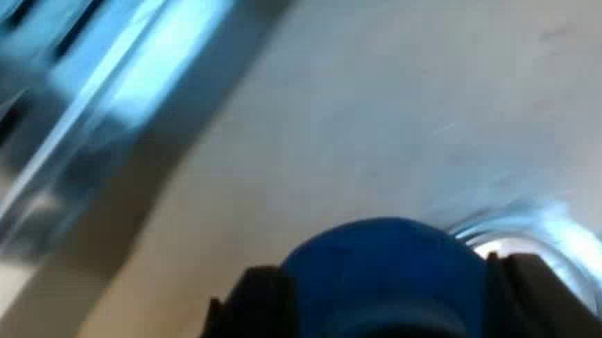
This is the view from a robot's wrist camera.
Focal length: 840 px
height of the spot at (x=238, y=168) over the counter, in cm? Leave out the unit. 0.0
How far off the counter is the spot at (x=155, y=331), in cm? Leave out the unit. 0.0
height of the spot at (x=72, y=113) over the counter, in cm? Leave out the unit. 5.6
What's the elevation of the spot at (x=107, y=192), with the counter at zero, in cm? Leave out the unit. 5.0
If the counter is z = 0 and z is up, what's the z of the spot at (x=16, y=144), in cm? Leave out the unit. 5.6
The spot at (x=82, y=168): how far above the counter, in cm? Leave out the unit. 5.5
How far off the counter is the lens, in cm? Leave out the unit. 27.2
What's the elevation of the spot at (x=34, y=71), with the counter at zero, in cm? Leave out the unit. 5.6
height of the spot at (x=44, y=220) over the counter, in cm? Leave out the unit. 5.5
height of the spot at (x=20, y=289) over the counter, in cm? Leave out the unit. 5.3
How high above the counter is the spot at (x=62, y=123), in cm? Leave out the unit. 5.6
